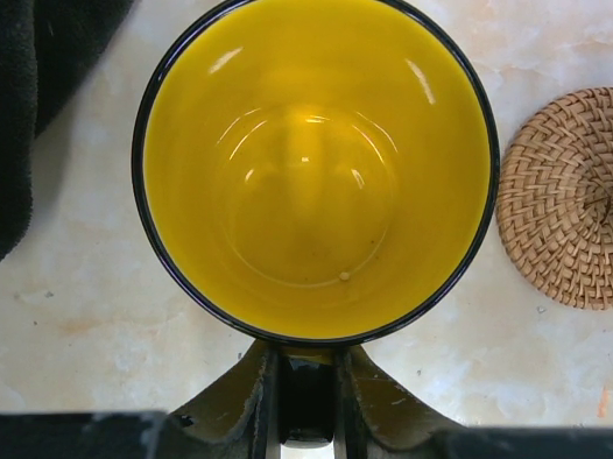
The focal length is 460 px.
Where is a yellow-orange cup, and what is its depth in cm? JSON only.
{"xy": [315, 143], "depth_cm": 15.4}
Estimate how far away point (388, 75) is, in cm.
12.4
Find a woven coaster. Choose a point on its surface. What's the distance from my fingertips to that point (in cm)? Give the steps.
Where the fingertips would meet: pixel (309, 336), depth ≈ 14.9 cm
Woven coaster: pixel (569, 161), depth ≈ 20.0 cm
Ahead = object depth - fingertip depth = 20.0 - 14.9 = 5.1 cm
Right of the fingertips ≈ 11.5 cm
Down from the fingertips ≈ -7.1 cm
Total distance = sqrt(ahead^2 + right^2 + down^2) = sqrt(5.1^2 + 11.5^2 + (-7.1)^2) = 14.4 cm
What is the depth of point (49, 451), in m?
0.033
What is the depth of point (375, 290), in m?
0.134
